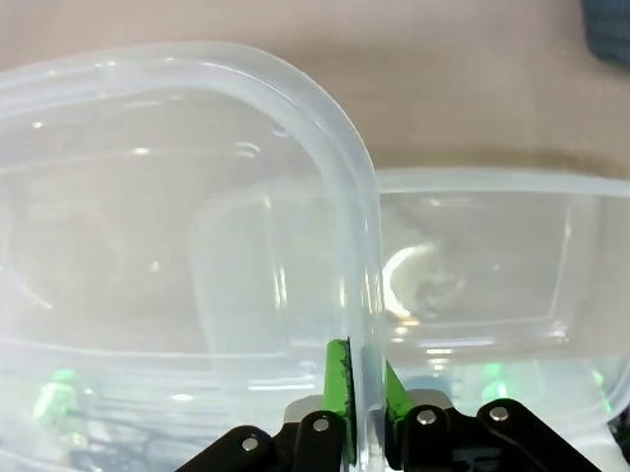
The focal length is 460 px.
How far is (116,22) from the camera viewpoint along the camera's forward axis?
1.046 feet

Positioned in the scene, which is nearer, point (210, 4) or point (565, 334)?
point (210, 4)

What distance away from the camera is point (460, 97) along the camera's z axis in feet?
1.049

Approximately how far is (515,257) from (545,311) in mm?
68

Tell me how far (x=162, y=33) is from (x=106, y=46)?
5.2cm

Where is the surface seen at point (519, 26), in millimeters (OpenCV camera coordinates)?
(146, -156, 292)

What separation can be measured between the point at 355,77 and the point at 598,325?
12.59 inches

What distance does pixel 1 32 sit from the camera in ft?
1.065

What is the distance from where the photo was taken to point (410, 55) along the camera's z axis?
312 mm

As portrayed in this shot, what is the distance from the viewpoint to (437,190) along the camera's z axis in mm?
340

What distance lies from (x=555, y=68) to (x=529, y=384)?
287 mm

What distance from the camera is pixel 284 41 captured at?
0.317m

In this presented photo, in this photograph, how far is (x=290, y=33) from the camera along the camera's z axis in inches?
12.37

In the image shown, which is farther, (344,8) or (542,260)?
(542,260)

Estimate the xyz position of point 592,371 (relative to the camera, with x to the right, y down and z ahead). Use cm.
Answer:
(27.6, 13.4, 39.1)

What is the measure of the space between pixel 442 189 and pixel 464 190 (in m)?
0.020

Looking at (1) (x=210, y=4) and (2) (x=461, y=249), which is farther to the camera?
(2) (x=461, y=249)

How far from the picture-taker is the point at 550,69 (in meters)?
0.302

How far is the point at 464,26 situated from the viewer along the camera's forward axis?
0.299 metres

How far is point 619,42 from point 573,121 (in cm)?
8.2

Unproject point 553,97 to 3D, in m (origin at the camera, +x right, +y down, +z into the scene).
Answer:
(0.179, -0.108, 0.309)
